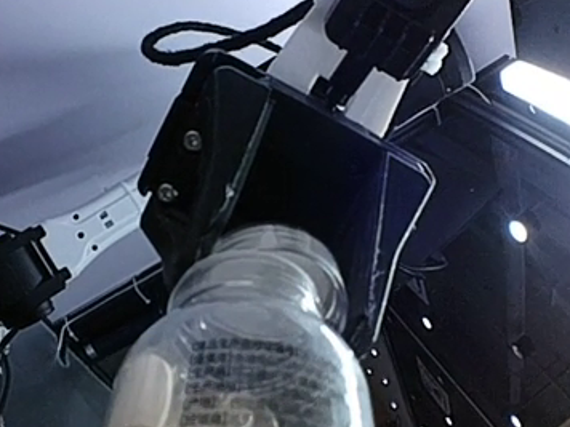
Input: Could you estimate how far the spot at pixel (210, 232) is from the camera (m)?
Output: About 0.132 meters.
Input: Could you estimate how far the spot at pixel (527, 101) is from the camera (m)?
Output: About 0.697 meters.
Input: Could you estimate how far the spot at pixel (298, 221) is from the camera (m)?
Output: About 0.204 meters.
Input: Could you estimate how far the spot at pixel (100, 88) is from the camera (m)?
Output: About 0.660 meters.
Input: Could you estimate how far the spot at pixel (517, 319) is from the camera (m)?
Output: About 4.502 meters.
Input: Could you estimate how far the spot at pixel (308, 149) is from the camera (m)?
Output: About 0.190 meters.
